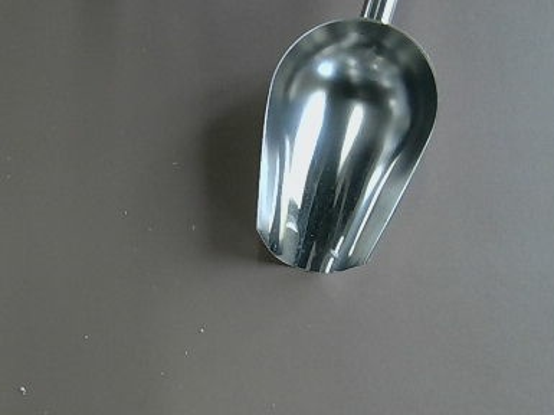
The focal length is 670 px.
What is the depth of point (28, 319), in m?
0.41
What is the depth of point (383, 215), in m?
0.39
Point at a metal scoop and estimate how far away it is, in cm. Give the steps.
Position in the image: (353, 94)
Endpoints: (277, 68), (434, 85)
Size in the image = sqrt((434 - 277)**2 + (85 - 68)**2) = 158 px
True size ~ 8.9 cm
Distance from the camera = focal length * true size / size in the image = 670 * 8.9 / 158 = 37.7 cm
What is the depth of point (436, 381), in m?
0.40
